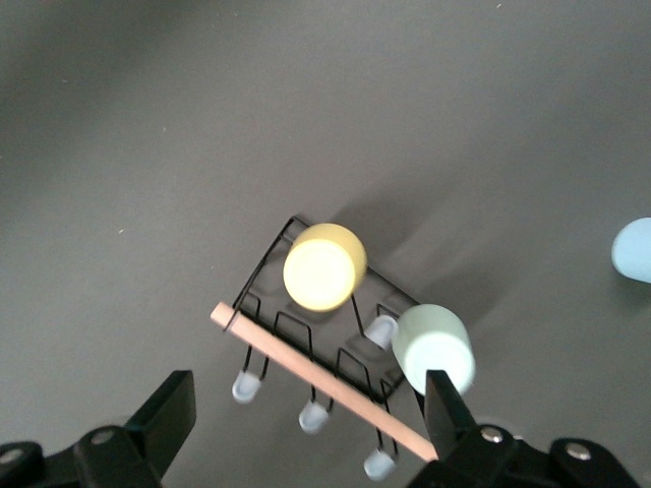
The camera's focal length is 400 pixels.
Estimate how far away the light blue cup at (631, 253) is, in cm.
47.0
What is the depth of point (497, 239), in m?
0.461
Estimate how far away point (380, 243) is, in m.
0.458
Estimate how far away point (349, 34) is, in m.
0.411
